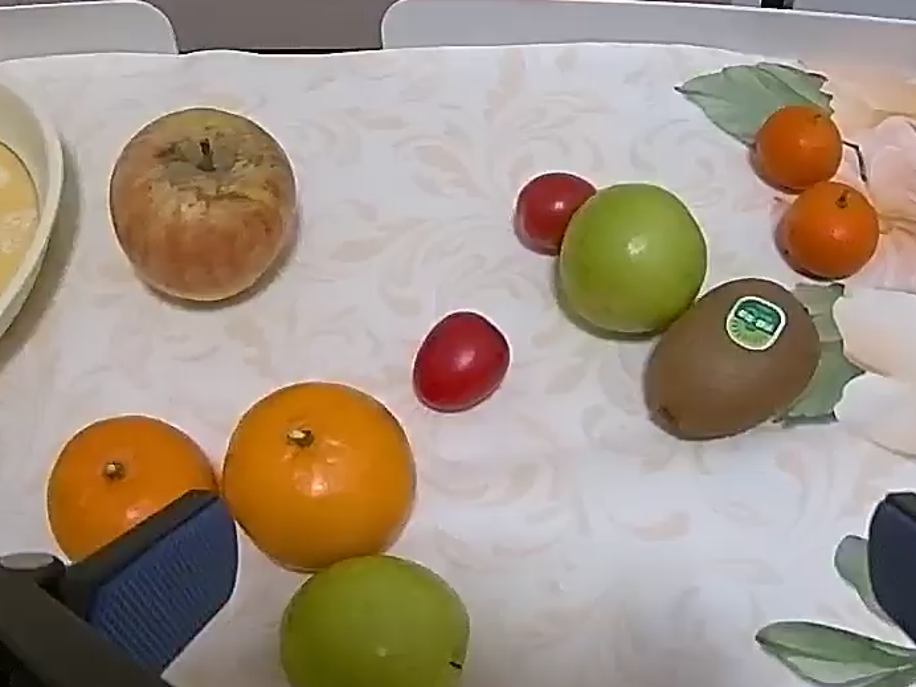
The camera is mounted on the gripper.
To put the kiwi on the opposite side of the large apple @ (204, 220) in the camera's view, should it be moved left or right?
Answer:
left
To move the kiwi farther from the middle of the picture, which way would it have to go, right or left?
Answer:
right
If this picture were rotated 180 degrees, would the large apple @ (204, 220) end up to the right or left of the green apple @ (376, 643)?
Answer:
right
